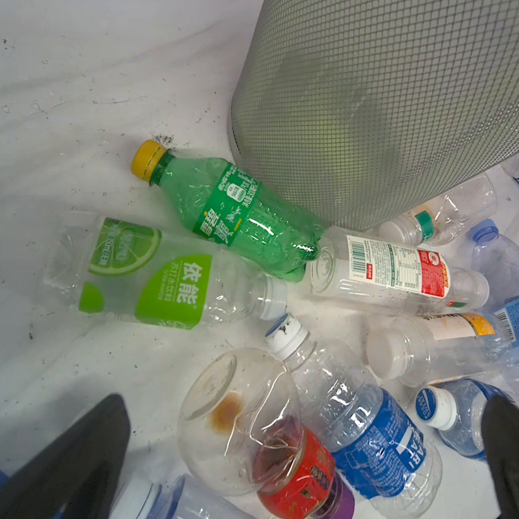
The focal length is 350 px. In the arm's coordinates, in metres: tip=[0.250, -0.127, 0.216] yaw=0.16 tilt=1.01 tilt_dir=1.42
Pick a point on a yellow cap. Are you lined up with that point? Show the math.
Yellow cap: at (152, 150)
Spot straight below the gripper: (181, 415)
Error right in the image ~ -0.054 m
Error up in the image ~ 0.168 m
Image right, in the arm's axes = (cos(yaw), sin(yaw)) = (cos(0.16), sin(0.16)) = (0.987, 0.159)
Image up, in the arm's axes = (-sin(yaw), cos(yaw)) = (-0.159, 0.987)
Move = error right * image right + error up * image up = -0.054 * (0.987, 0.159) + 0.168 * (-0.159, 0.987) = (-0.080, 0.157) m
Target = tip + move = (0.250, -0.127) + (-0.080, 0.157) = (0.170, 0.030) m
Distance to move = sqrt((-0.080)**2 + 0.157**2) = 0.176 m
Lined up (within 0.02 m)? 0.176 >= 0.02, so no
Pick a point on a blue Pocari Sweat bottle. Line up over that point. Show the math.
Blue Pocari Sweat bottle: at (385, 458)
Spot straight below the gripper: (181, 415)
Error right in the image ~ 0.133 m
Error up in the image ~ -0.028 m
Image right, in the arm's axes = (cos(yaw), sin(yaw)) = (cos(0.16), sin(0.16)) = (0.987, 0.159)
Image up, in the arm's axes = (-sin(yaw), cos(yaw)) = (-0.159, 0.987)
Move = error right * image right + error up * image up = 0.133 * (0.987, 0.159) + (-0.028) * (-0.159, 0.987) = (0.136, -0.006) m
Target = tip + move = (0.250, -0.127) + (0.136, -0.006) = (0.386, -0.133) m
Distance to move = sqrt(0.136**2 + (-0.006)**2) = 0.136 m
Lined up before the move (within 0.02 m)? 0.136 >= 0.02, so no
